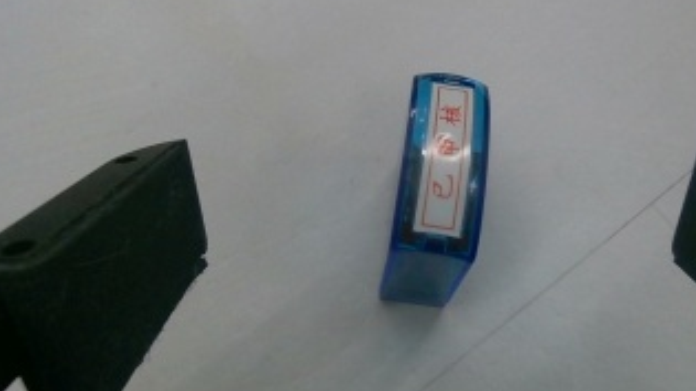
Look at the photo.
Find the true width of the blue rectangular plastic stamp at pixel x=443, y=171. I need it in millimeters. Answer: Something like 18mm.
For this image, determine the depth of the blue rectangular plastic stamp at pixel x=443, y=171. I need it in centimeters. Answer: Roughly 10.4cm.
